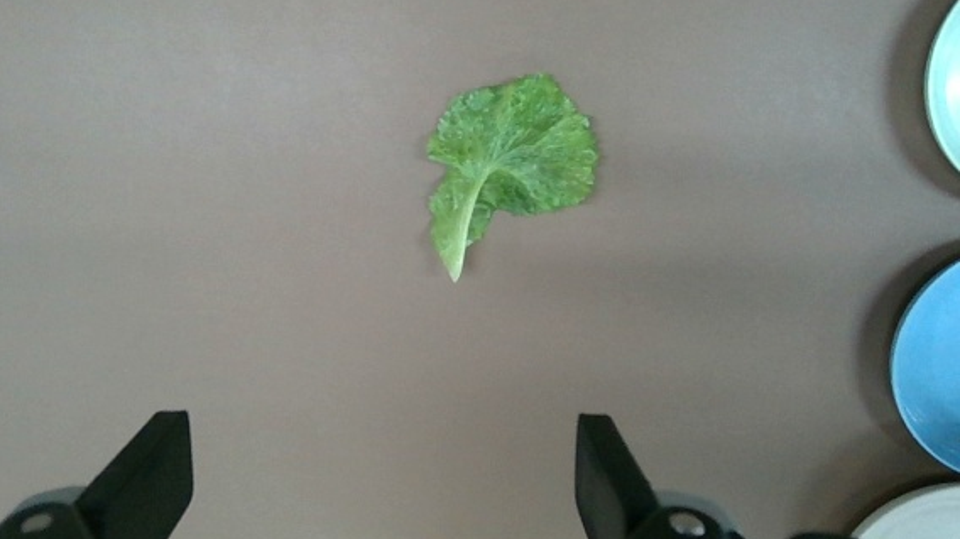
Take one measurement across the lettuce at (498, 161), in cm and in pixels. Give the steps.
Actual size ≈ 14.0 cm
Edges: (429, 205), (579, 111)
Apparent size = √((579 − 429)² + (205 − 111)²) = 177 px
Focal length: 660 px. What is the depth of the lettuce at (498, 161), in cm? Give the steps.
Depth = focal length × actual size ÷ apparent size = 660 × 14.0 ÷ 177 = 52.2 cm
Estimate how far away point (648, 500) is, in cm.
11.5
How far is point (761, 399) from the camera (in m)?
0.54
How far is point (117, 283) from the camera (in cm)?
56.0
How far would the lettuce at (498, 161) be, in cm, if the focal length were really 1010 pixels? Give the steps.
Depth = focal length × actual size ÷ apparent size = 1010 × 14.0 ÷ 177 = 79.9 cm
